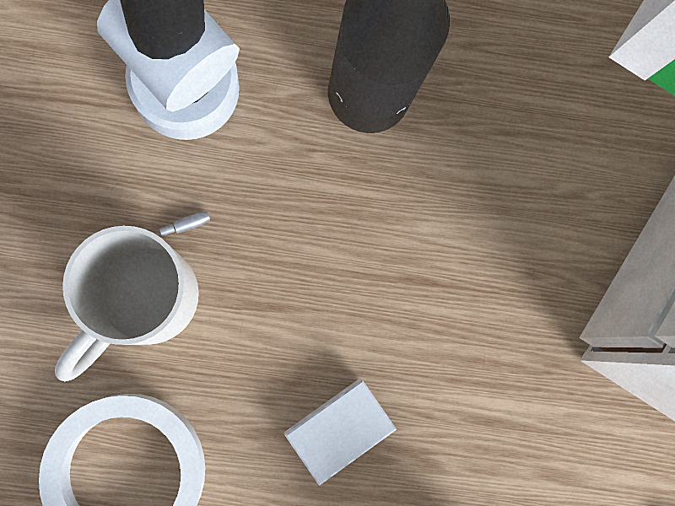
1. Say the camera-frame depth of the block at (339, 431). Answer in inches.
about 21.9 in
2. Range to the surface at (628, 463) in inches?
about 23.3 in
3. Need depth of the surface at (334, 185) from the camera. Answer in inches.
about 23.5 in
